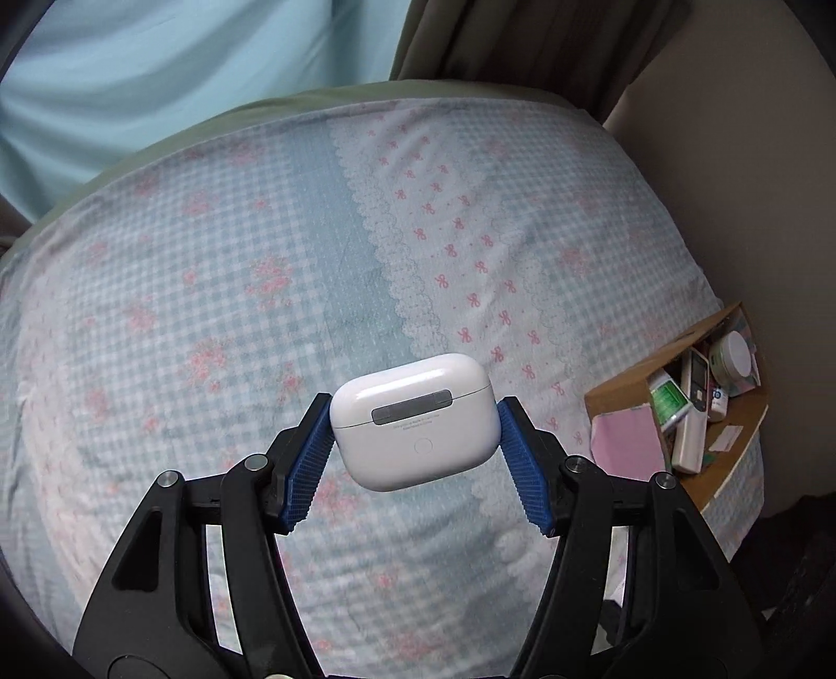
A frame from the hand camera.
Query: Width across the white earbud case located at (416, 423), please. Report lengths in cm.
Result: ~5.5 cm
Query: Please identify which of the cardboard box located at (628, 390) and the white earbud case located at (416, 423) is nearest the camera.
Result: the white earbud case
